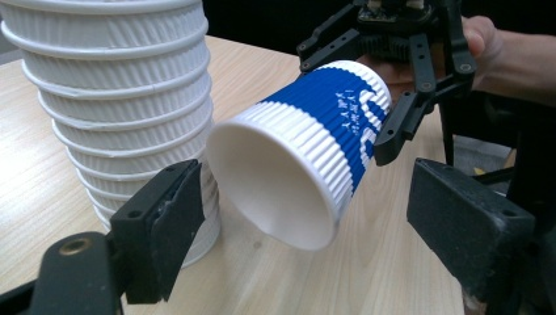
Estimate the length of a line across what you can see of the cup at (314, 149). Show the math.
Actual size ≈ 6.5 cm
Edges: (239, 114), (364, 172)
Size in pixels = √((364 - 239)² + (172 - 114)²) = 138 px
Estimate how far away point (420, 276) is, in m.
0.212
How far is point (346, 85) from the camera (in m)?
0.145
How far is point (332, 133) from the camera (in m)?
0.123
